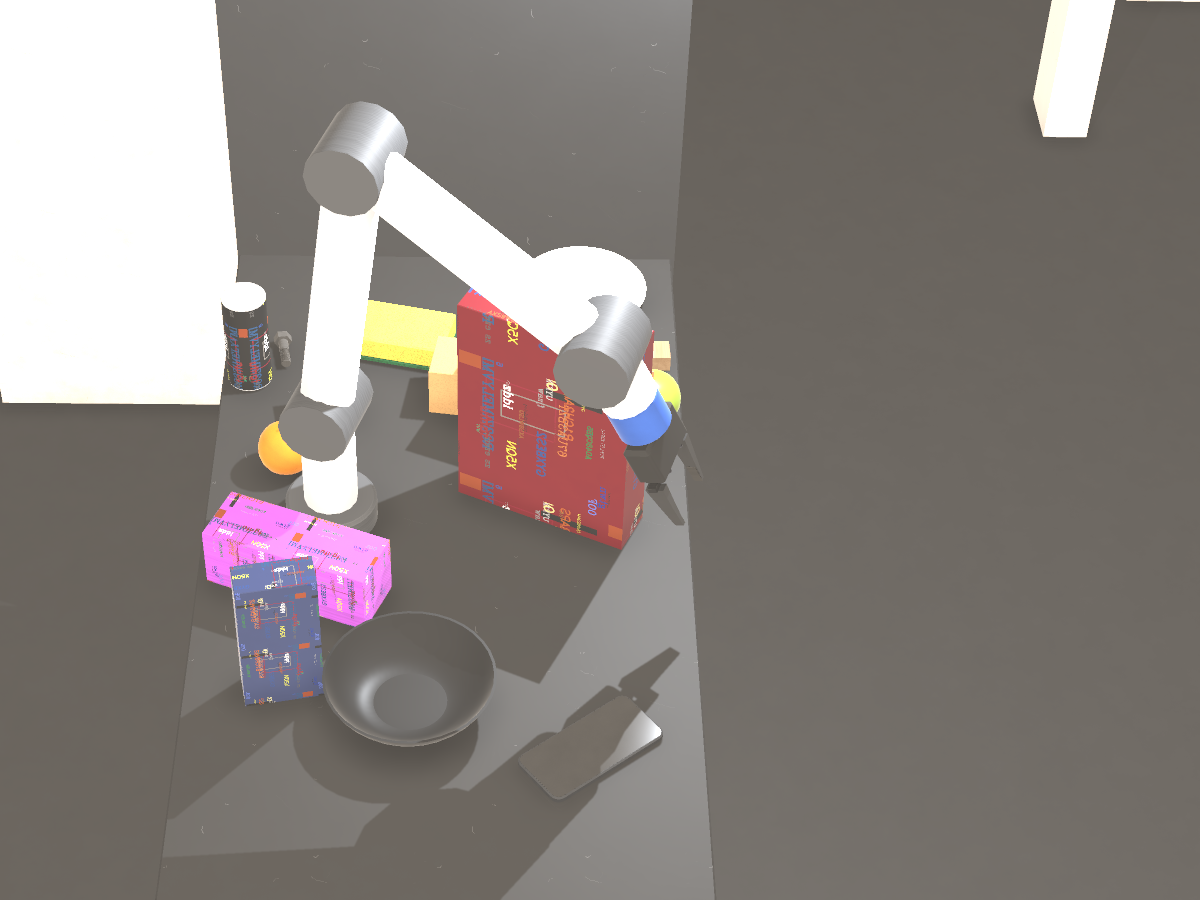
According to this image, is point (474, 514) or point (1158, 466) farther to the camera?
point (1158, 466)

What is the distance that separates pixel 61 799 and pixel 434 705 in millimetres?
1236

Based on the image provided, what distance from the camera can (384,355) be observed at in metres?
2.975

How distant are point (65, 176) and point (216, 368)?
0.461 meters

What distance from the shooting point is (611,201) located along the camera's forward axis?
3159 millimetres

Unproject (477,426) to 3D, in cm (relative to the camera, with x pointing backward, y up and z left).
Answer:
(-274.1, 2.6, 13.8)

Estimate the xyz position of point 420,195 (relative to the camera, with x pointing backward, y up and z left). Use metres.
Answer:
(-2.400, 0.251, 0.177)

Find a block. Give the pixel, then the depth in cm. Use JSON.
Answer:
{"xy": [661, 356], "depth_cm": 297.9}

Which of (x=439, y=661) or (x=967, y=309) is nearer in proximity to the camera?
(x=439, y=661)

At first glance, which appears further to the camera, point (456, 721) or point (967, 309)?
point (967, 309)

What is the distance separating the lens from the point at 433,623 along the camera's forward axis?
262.9cm

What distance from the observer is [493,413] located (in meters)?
2.716

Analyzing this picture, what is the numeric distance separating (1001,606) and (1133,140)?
135.4 cm

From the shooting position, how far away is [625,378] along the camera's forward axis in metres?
2.403

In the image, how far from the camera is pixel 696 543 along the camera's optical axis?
13.298 feet

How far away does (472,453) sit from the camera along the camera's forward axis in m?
2.774

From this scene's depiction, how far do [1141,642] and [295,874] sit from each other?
1907 mm

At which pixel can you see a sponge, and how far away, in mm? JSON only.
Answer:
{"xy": [404, 334], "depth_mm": 2972}

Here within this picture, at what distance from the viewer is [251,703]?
258.2 cm
